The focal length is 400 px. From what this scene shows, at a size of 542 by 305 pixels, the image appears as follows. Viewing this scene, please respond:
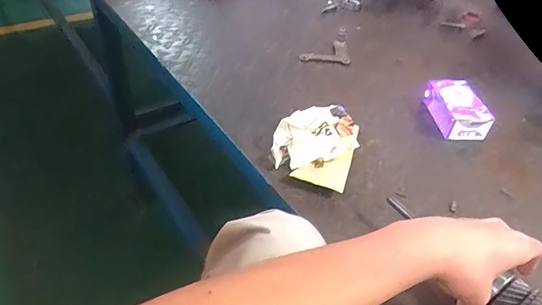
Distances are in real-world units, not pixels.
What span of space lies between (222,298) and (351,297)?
9.1 centimetres

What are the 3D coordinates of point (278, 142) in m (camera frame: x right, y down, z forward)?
(0.010, -0.013, 0.535)

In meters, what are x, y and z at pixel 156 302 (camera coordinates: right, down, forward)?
(-0.078, 0.102, 0.274)

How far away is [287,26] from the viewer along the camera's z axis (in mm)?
827

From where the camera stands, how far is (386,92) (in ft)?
2.259

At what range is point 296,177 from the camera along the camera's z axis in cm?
50.9

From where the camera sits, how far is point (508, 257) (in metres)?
0.331

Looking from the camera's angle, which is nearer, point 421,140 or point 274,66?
point 421,140

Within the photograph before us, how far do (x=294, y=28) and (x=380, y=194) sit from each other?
44.7cm

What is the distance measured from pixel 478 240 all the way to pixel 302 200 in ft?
0.710

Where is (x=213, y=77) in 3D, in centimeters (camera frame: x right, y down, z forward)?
(-9.9, -12.8, 69.3)

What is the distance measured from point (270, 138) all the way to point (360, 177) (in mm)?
133

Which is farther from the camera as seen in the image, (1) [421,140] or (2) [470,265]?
(1) [421,140]

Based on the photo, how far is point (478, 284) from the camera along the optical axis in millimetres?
325

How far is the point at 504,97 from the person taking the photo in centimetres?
70.6

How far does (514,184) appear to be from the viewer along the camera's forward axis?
0.554 m

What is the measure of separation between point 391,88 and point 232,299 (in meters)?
0.533

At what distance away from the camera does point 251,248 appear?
0.350m

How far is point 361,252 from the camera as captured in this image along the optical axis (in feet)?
0.977

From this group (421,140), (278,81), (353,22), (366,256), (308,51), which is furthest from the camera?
(353,22)

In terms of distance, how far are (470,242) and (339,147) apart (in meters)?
0.253

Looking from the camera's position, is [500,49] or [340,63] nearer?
[340,63]

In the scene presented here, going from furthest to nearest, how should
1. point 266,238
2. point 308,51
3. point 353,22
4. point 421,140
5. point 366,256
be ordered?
point 353,22
point 308,51
point 421,140
point 266,238
point 366,256
